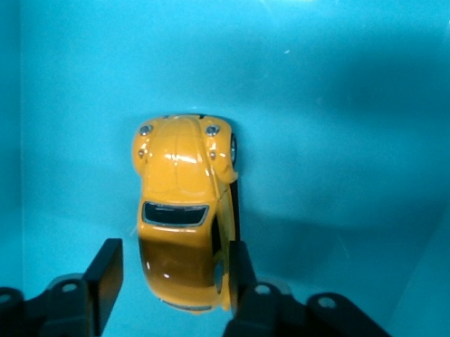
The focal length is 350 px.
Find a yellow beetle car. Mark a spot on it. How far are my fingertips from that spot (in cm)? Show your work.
Where the fingertips would meet: at (174, 271), depth ≈ 16.4 cm
Yellow beetle car: at (179, 207), depth ≈ 15.5 cm
Ahead = object depth - fingertip depth = 15.5 - 16.4 = -0.9 cm
Right of the fingertips ≈ 0.3 cm
Down from the fingertips ≈ -3.2 cm
Straight-line distance = sqrt(ahead^2 + right^2 + down^2) = sqrt((-0.9)^2 + 0.3^2 + (-3.2)^2) = 3.3 cm
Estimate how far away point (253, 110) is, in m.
0.167
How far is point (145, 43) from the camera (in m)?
0.171
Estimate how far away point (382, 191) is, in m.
0.161
